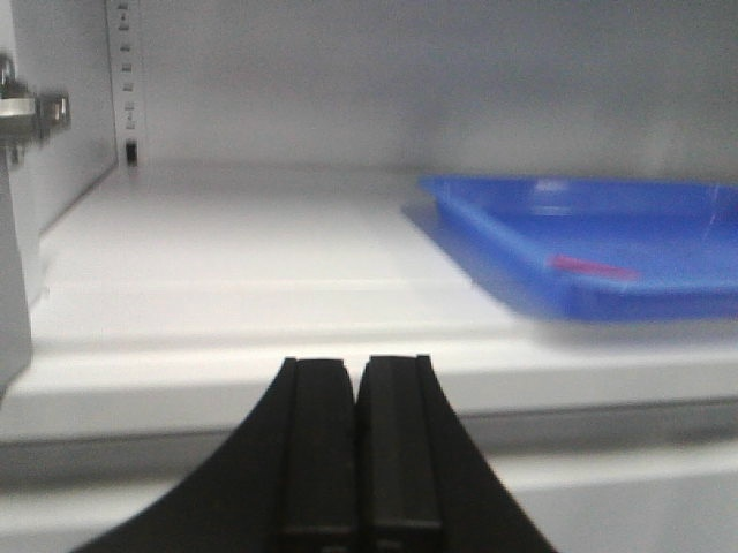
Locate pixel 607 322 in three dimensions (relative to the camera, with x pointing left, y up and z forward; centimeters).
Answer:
(-12.0, -3.4, 27.3)

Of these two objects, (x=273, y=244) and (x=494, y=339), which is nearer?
(x=494, y=339)

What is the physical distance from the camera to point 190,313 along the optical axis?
27.6cm

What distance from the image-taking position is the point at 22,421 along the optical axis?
0.703 feet

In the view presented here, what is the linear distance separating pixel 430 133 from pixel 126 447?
52.1cm

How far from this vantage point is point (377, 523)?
0.072 meters

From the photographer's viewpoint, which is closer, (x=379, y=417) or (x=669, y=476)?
(x=379, y=417)

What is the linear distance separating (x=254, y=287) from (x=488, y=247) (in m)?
0.148

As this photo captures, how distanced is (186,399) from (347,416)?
0.505ft

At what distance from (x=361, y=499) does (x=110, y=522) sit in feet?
0.706

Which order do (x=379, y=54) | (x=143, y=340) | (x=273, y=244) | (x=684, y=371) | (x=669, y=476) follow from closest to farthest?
(x=143, y=340) → (x=684, y=371) → (x=669, y=476) → (x=273, y=244) → (x=379, y=54)

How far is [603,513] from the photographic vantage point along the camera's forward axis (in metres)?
0.292

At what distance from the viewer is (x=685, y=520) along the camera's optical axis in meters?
0.307

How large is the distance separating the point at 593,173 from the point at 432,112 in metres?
0.233

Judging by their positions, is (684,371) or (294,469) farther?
(684,371)

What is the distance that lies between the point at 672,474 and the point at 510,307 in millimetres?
118

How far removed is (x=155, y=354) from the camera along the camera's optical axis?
0.245 meters

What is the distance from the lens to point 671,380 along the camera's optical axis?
0.274 metres

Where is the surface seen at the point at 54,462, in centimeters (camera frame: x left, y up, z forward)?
(12.3, -8.7, 23.4)

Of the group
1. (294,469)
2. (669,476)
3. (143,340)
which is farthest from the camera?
(669,476)

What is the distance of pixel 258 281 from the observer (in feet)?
1.055

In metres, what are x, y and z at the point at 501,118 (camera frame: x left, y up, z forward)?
(-0.174, 0.159, 0.684)

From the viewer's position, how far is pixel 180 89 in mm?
598
